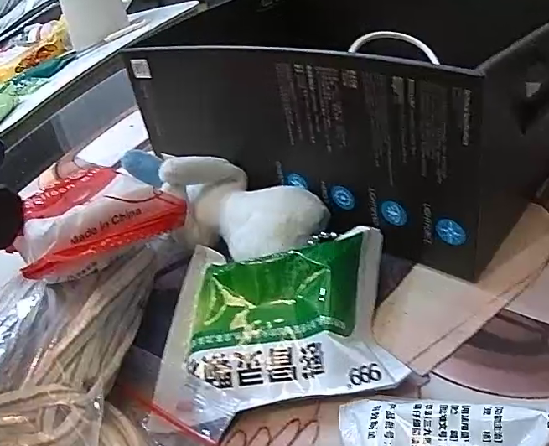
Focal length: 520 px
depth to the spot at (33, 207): 18.5 centimeters
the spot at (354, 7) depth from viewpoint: 26.8 centimeters
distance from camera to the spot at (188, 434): 14.7 centimeters
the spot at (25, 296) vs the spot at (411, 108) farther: The spot at (25, 296)
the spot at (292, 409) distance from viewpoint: 14.5 centimeters
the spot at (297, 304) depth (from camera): 15.6 centimeters
